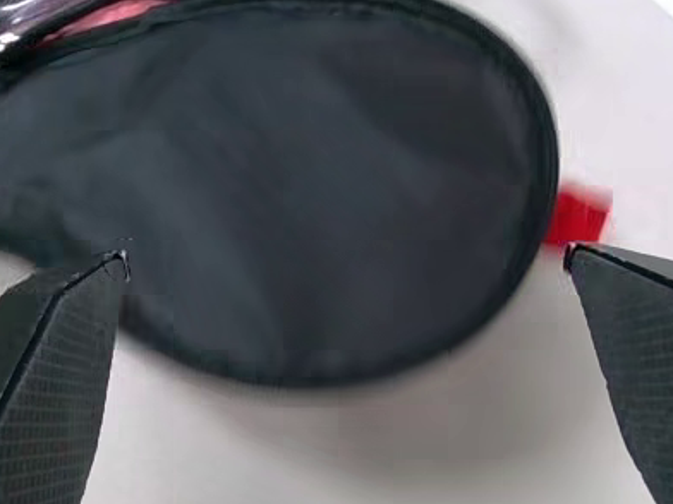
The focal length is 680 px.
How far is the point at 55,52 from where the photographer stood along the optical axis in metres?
0.28

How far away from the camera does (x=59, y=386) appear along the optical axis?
0.247 ft

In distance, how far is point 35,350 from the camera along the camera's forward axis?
0.07 metres

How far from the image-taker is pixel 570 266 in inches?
4.54

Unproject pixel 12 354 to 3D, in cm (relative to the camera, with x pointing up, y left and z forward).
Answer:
(-1.1, 3.4, 6.9)

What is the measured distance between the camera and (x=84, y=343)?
84 mm

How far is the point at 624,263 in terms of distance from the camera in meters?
0.10

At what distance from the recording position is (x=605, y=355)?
103 millimetres

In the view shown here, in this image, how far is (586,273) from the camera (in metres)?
0.11

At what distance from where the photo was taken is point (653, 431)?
3.49 inches
